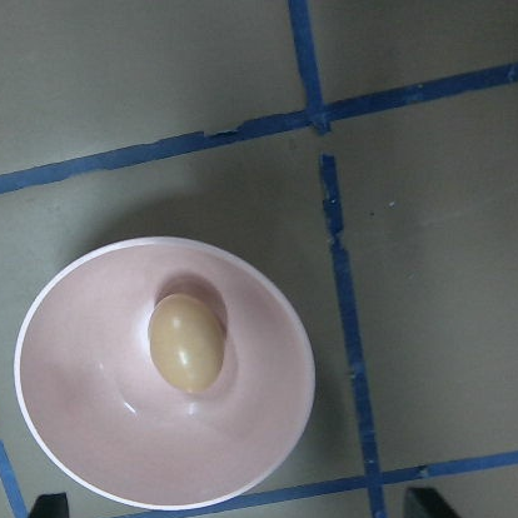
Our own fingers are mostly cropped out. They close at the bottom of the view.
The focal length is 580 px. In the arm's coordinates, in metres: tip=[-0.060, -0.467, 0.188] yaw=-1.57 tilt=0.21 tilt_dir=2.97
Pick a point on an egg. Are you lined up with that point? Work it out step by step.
Egg: pixel (185, 332)
Going straight down, the gripper lands at: (219, 304)
Error right in the image ≈ -0.019 m
Error up in the image ≈ -0.008 m
Image right, in the arm's axes = (cos(yaw), sin(yaw)) = (cos(-1.57), sin(-1.57)) = (0.001, -1.000)
Image up, in the arm's axes = (-sin(yaw), cos(yaw)) = (1.000, 0.001)
Move = error right · image right + error up · image up = -0.019 · (0.001, -1.000) + (-0.008) · (1.000, 0.001) = (-0.008, 0.019) m
Target = tip + move = (-0.060, -0.467) + (-0.008, 0.019) = (-0.068, -0.448) m
Length of the move = √((-0.008)² + 0.019²) = 0.021 m
Lined up (within 0.02 m)? 0.021 ≥ 0.02, so no
